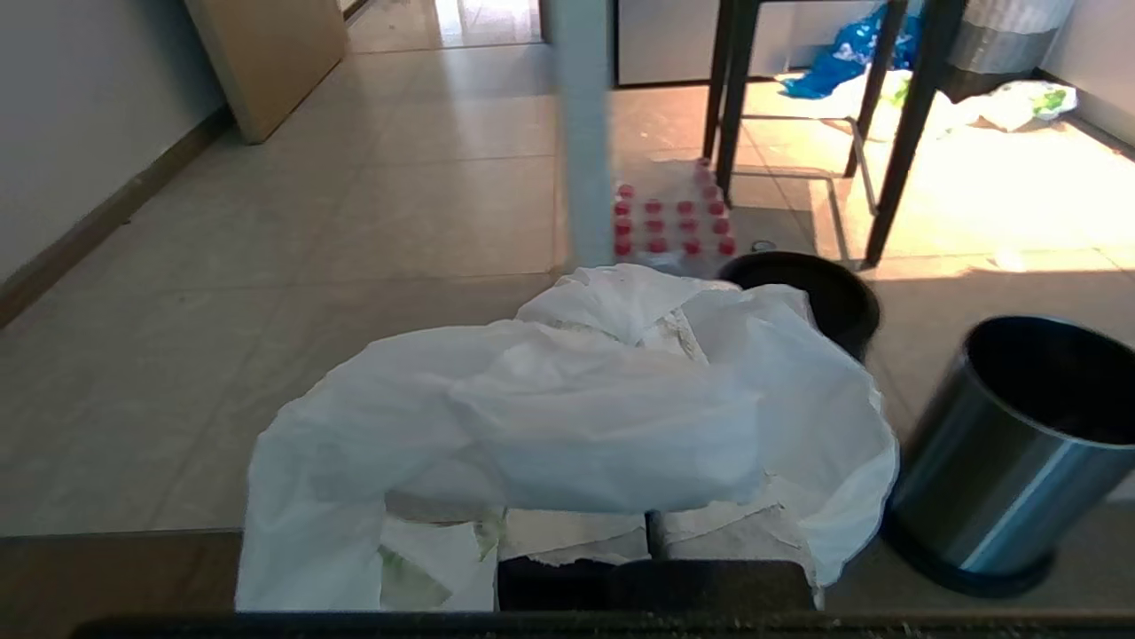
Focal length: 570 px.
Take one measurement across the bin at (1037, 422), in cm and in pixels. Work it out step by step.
True size ≈ 36.2 cm
Edge pixels: (946, 585), (1089, 331)
Size in pixels = √((1089 - 946)² + (585 - 331)²) = 291 px
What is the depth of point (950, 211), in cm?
143.1
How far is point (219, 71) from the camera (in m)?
1.790
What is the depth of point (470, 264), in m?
1.342
